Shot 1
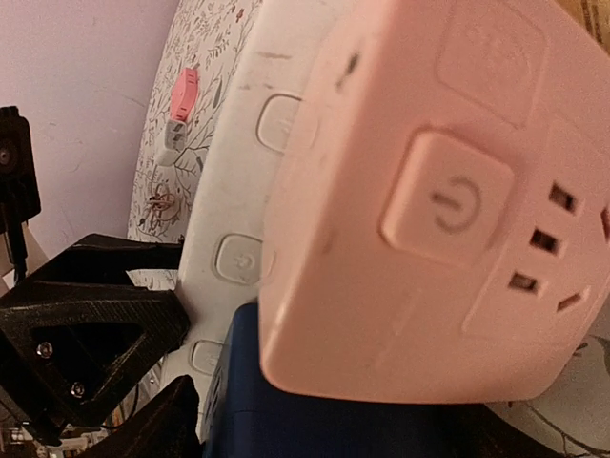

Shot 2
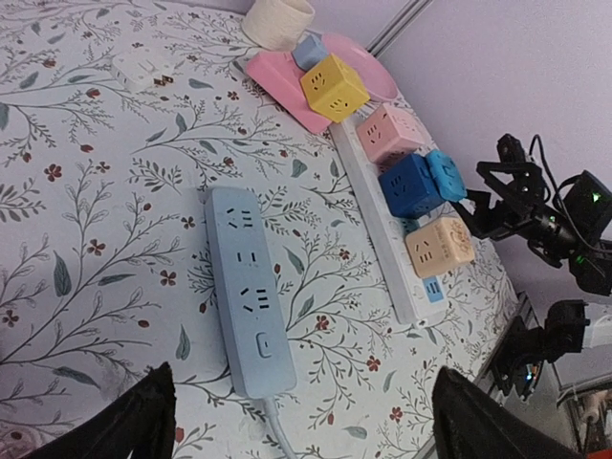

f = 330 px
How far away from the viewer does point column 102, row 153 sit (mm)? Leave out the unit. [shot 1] 588
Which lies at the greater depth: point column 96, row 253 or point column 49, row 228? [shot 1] point column 49, row 228
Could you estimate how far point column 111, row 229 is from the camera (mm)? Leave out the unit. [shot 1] 622
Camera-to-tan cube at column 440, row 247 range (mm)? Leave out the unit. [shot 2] 338
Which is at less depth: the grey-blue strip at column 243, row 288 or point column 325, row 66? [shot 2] grey-blue strip at column 243, row 288
